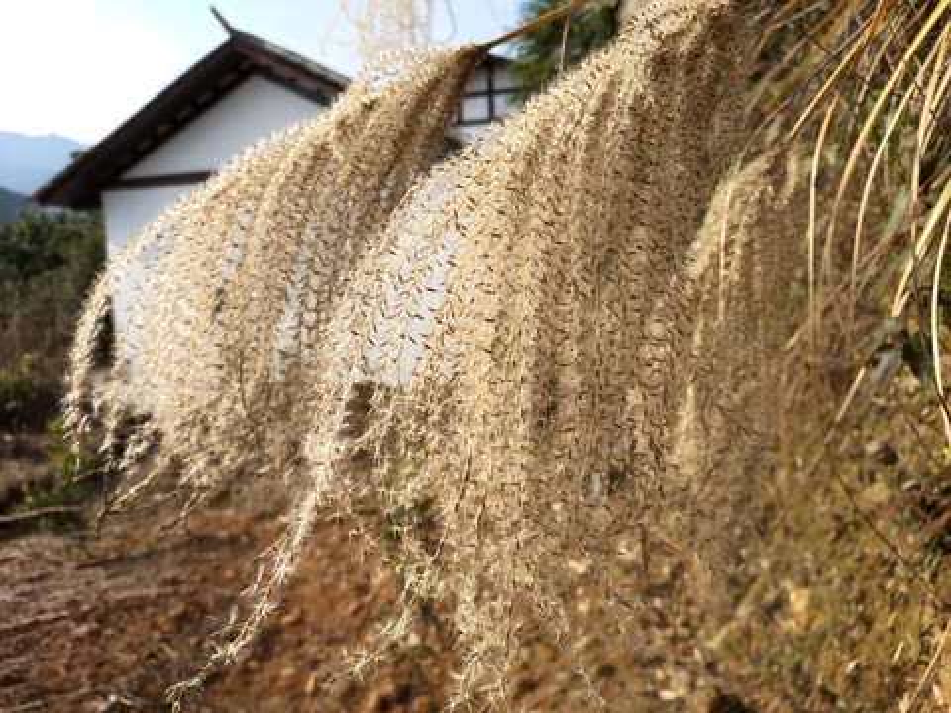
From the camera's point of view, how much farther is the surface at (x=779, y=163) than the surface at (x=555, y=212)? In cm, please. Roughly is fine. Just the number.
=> 10
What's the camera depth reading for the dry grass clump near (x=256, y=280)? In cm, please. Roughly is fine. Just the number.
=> 51
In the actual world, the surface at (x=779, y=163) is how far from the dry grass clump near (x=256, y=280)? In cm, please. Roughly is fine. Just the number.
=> 31
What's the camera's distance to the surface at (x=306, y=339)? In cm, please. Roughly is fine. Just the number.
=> 53
